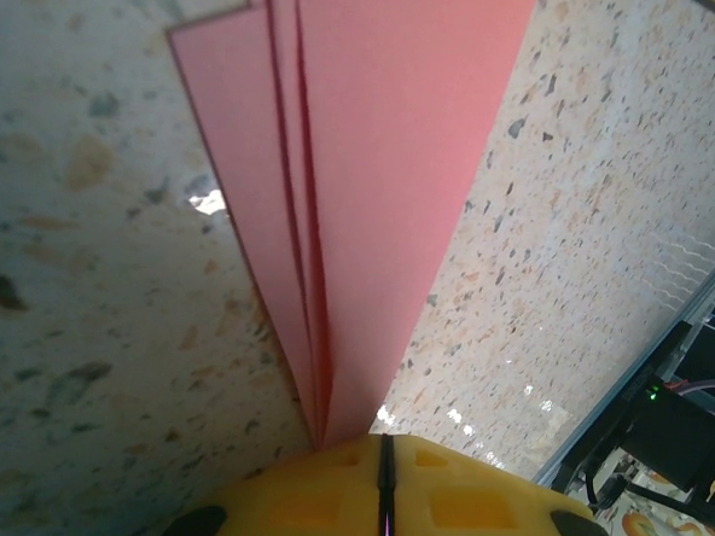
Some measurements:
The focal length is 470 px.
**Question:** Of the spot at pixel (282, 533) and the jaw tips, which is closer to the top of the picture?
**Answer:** The jaw tips.

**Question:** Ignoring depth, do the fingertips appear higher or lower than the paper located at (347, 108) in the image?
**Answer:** Lower.

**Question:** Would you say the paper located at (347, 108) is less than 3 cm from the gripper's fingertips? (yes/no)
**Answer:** No.

